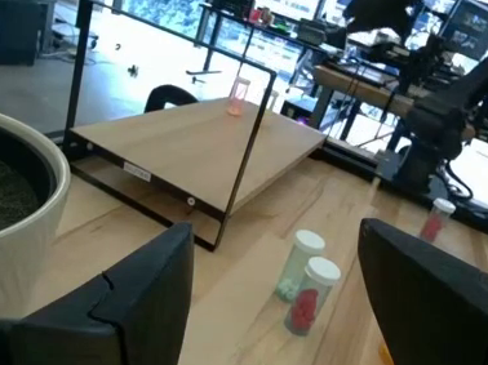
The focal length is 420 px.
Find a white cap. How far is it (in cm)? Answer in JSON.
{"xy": [320, 270], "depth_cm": 32.2}
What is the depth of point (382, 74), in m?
2.149
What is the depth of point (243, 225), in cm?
47.1
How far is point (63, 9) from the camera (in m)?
3.654
